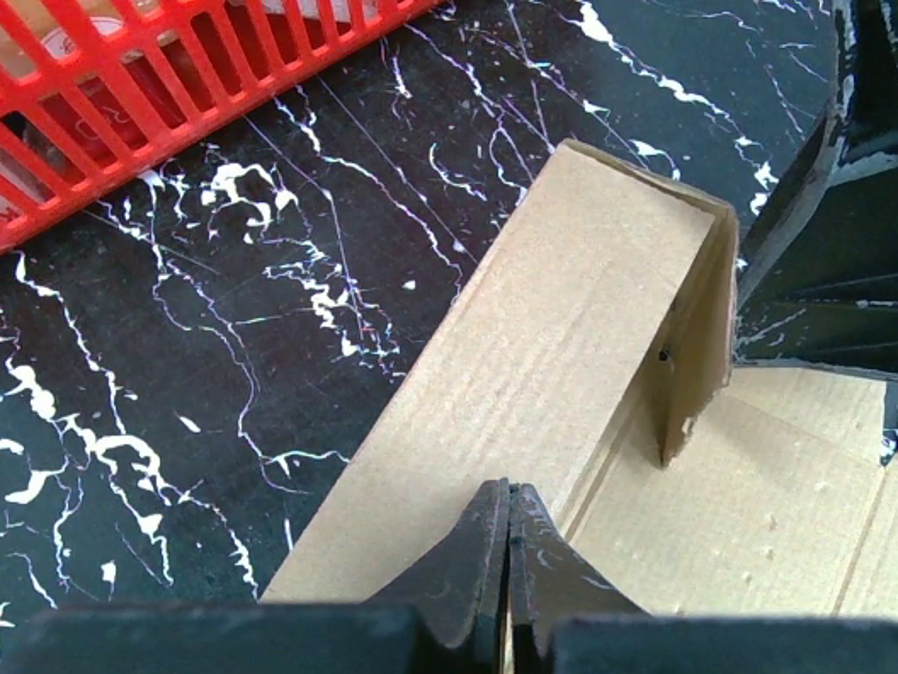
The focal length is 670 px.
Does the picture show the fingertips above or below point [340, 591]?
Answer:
Above
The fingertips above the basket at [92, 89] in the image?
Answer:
No
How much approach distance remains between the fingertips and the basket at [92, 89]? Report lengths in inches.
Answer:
Approximately 7.2 in
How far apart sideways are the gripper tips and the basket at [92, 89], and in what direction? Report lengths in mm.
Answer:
Left 166 mm
